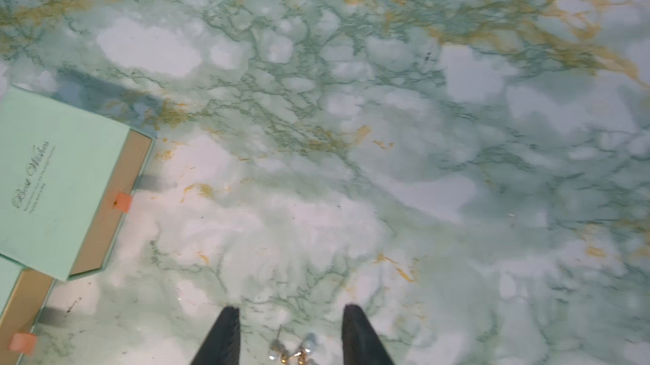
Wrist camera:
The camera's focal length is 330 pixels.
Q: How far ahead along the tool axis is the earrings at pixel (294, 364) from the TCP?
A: 6.2 cm
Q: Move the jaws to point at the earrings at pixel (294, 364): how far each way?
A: Right: 0.7 cm / down: 12.2 cm
